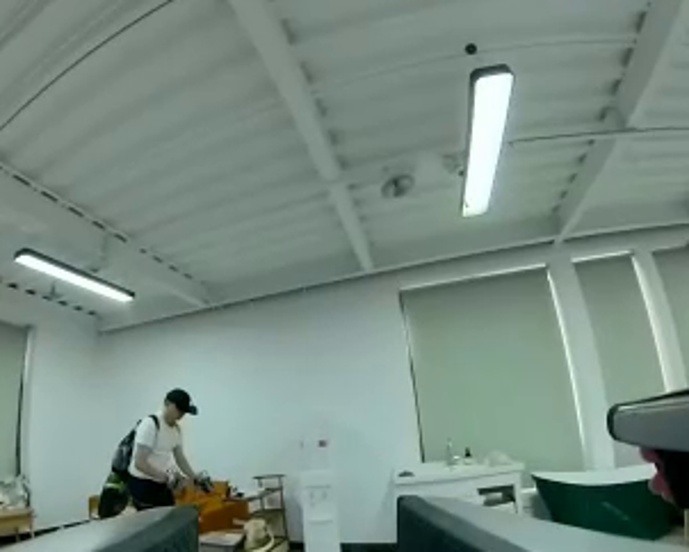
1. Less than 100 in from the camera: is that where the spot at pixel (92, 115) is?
yes
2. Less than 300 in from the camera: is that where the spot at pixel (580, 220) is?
yes
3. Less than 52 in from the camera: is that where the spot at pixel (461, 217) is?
no
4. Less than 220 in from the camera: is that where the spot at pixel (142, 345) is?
yes
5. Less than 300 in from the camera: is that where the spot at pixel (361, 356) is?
yes
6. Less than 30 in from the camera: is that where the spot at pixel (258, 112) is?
no
